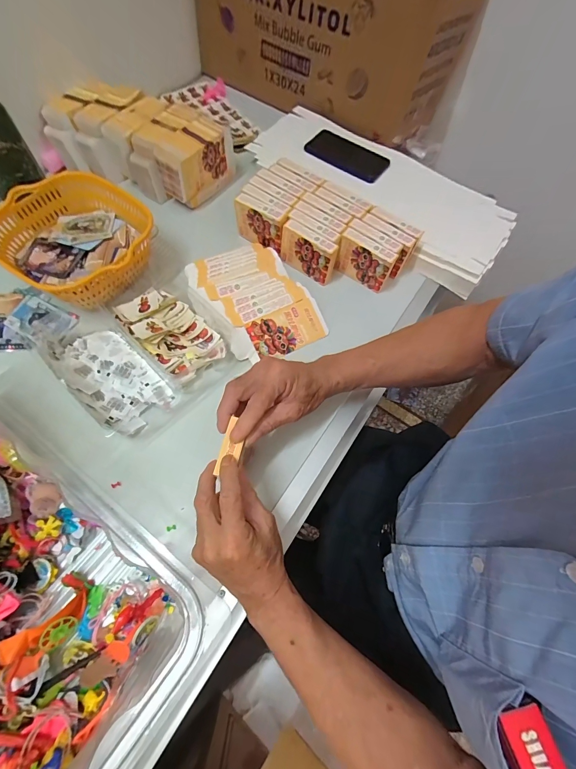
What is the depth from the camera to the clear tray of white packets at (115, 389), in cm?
41.8
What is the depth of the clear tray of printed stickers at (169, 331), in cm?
46.1
